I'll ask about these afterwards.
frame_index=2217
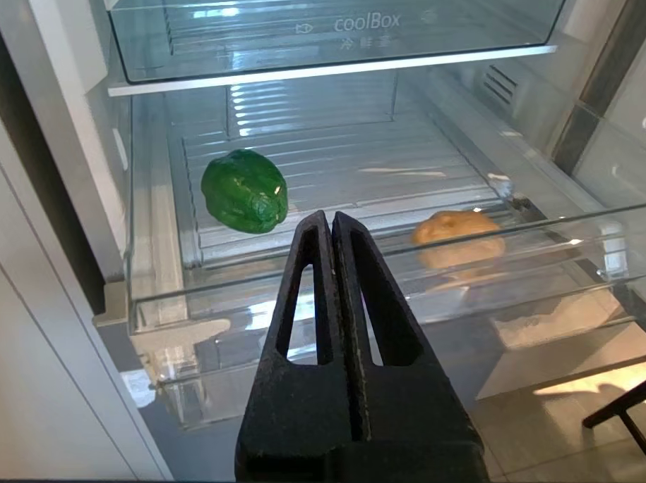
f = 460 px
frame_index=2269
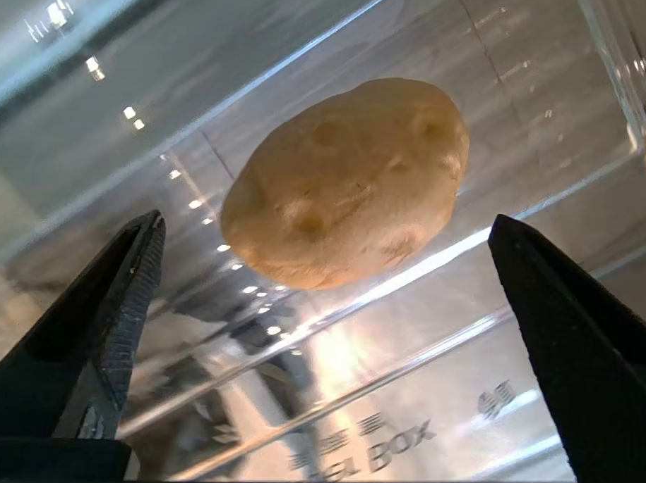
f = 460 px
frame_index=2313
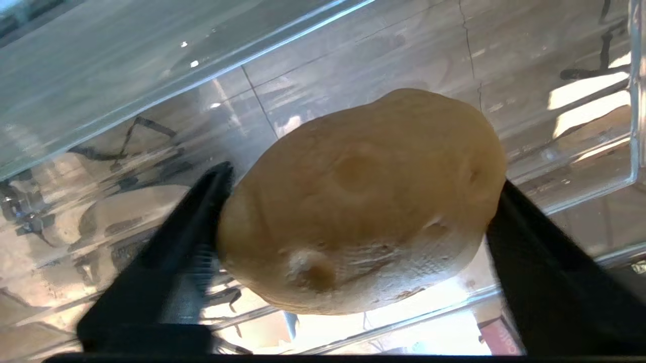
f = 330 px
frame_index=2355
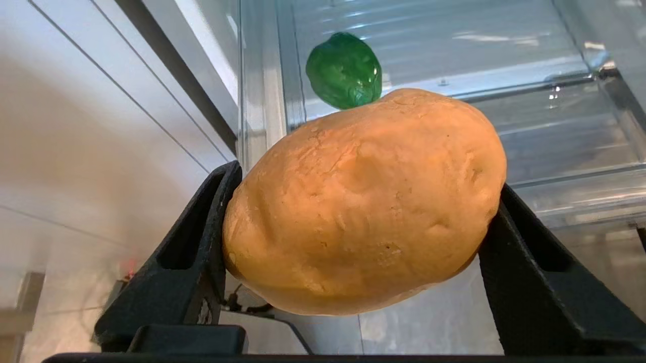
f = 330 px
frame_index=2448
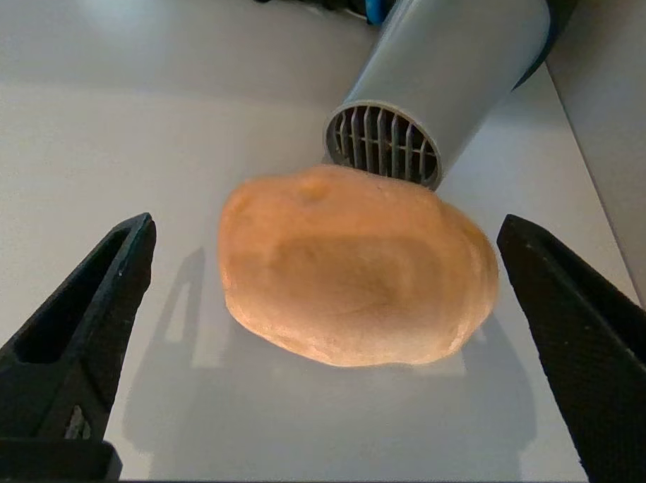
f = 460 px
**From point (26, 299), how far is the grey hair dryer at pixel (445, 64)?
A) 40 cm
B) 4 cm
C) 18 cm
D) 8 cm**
C

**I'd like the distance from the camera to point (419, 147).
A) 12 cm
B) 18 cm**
B

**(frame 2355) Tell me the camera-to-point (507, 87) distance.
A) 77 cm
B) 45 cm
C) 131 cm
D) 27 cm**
B

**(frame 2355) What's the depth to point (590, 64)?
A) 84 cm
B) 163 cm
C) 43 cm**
C

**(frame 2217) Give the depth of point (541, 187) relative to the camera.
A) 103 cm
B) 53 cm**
B

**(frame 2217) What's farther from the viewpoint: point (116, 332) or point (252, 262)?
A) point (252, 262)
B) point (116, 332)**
A

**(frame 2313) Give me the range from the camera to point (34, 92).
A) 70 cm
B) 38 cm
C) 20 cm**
C

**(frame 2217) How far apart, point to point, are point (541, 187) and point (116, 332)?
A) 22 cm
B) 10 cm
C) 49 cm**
C

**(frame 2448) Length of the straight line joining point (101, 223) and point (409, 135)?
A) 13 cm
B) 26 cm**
A

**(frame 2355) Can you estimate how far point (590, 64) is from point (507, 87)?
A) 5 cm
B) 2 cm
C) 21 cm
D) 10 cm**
D

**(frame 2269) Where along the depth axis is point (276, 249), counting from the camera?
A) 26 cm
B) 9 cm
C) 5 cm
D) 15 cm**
D

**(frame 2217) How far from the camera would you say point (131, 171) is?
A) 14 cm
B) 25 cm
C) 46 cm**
C

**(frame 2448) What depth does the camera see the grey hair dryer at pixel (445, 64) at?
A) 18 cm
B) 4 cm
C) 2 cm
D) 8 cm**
A

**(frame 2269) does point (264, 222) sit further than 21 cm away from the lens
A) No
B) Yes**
A

